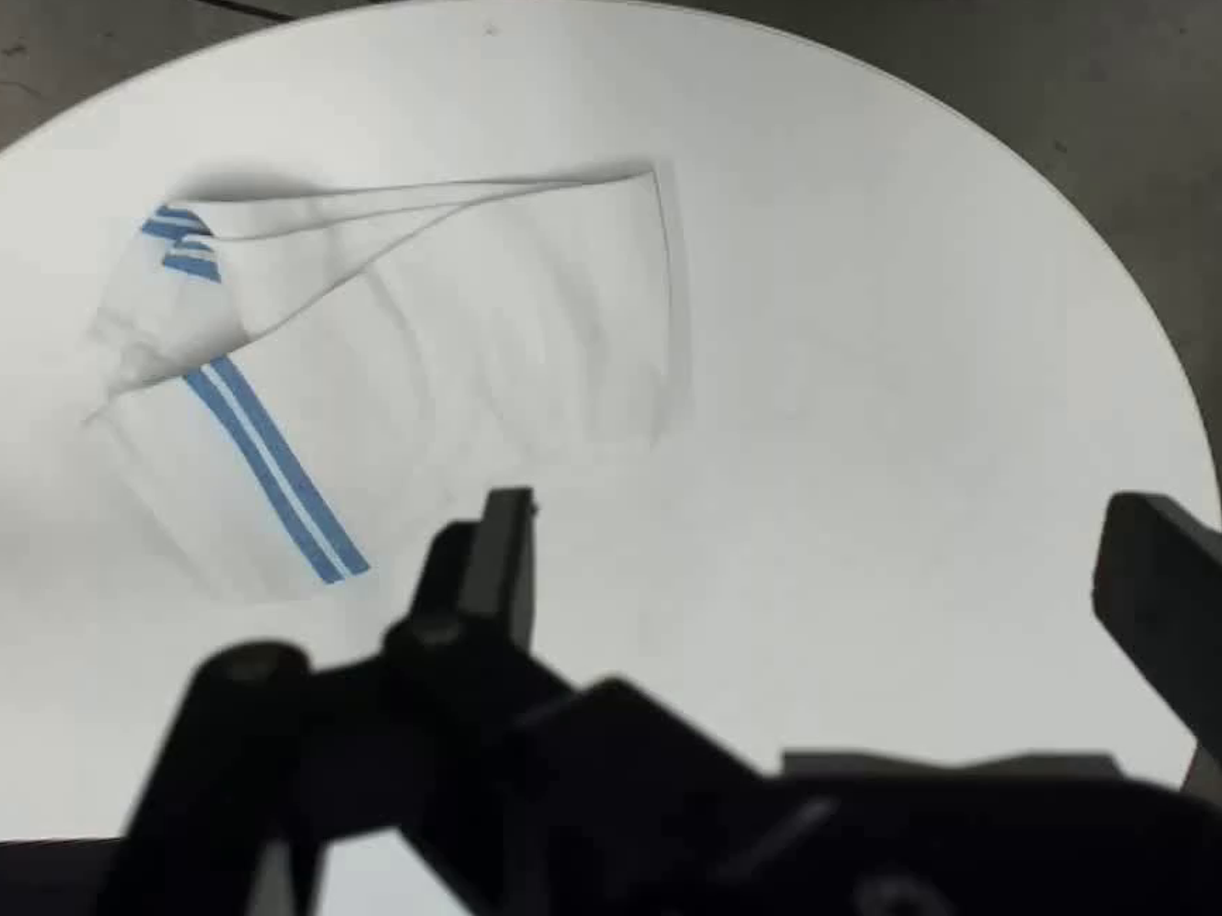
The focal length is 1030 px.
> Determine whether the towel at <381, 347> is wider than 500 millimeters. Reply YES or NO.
NO
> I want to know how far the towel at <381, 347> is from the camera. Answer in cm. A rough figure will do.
The towel at <381, 347> sits about 51 centimeters away.
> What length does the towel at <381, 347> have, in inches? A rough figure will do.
Roughly 11 inches.
